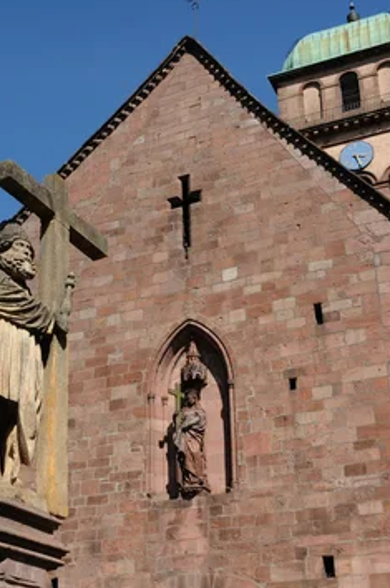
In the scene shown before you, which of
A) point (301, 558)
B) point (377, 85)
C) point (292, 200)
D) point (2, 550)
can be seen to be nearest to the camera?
point (2, 550)

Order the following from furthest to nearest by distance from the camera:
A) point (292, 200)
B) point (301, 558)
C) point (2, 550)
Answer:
1. point (292, 200)
2. point (301, 558)
3. point (2, 550)

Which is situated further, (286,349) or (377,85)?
(377,85)

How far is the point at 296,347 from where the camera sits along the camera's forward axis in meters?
13.5

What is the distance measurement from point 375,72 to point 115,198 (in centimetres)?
1541

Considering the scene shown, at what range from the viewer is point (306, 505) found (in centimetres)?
1248

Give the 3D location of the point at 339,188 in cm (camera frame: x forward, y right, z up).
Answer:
(1419, 207, 152)

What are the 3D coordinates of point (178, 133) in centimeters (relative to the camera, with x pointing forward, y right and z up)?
(1616, -27, 264)

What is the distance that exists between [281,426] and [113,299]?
3598 millimetres

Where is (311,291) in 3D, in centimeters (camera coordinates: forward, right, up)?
(1371, 161, 4)

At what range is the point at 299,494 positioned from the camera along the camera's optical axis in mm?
12582

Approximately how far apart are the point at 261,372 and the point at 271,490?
1653 millimetres

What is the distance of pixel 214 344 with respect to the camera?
14142mm

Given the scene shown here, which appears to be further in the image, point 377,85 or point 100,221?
point 377,85

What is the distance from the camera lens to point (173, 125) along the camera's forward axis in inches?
641

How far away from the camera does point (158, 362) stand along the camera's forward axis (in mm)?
14443

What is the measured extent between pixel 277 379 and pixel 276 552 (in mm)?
2305

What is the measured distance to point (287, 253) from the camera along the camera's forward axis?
1415cm

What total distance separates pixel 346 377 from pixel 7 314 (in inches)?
277

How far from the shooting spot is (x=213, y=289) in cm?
1448

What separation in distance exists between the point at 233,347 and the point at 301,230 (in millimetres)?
1971

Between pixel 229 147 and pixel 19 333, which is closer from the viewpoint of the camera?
pixel 19 333

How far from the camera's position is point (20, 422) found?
21.3ft
